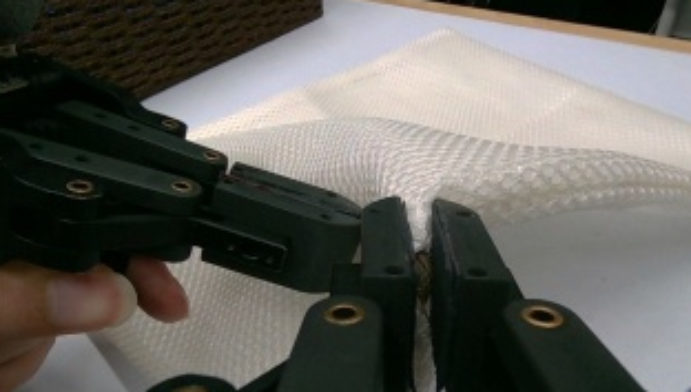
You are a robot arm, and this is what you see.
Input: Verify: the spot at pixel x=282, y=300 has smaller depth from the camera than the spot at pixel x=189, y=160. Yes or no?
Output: no
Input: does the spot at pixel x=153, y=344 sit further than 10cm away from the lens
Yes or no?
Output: yes
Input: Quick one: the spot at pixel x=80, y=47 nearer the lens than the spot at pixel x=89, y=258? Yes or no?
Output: no
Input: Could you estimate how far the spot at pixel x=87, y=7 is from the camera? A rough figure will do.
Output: about 36cm
